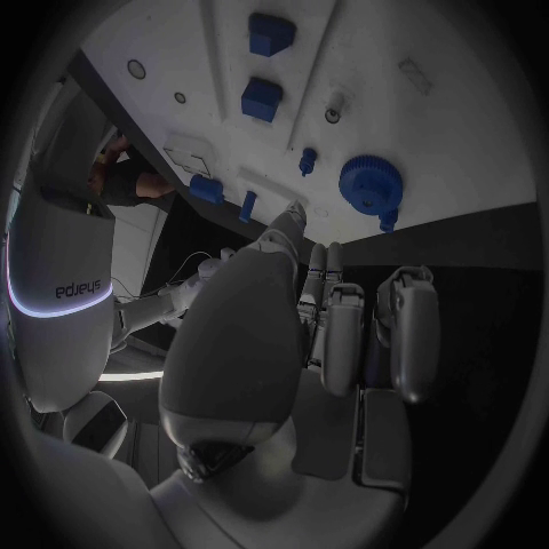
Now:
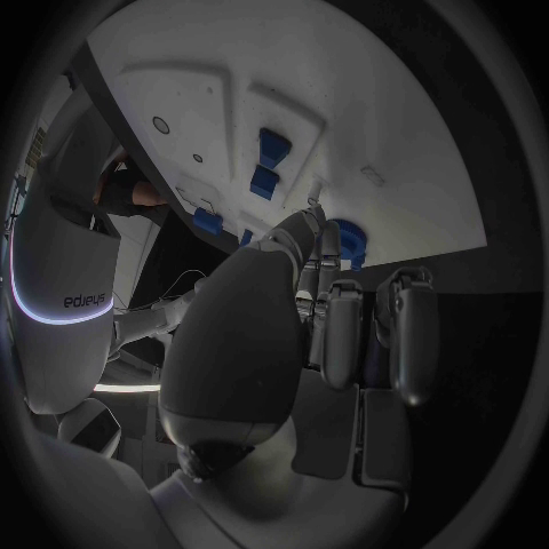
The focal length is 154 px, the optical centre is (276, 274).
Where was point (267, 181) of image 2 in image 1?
[264, 98]
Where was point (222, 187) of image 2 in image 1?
[215, 136]
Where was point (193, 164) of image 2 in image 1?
[177, 108]
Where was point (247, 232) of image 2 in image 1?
[250, 194]
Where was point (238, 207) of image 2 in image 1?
[237, 162]
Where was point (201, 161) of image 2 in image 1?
[185, 101]
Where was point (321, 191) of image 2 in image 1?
[344, 109]
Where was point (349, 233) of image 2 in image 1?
[382, 173]
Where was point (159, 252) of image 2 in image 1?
[167, 238]
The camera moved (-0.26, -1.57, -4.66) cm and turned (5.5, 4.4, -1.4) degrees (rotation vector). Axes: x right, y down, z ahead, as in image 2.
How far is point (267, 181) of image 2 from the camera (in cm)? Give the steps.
Match in image 1: (264, 98)
Lens distortion: too large to triangulate
Depth by eye ~ 12.1 cm
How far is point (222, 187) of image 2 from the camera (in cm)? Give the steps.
Match in image 1: (215, 136)
Lens distortion: too large to triangulate
Depth by eye ~ 18.9 cm
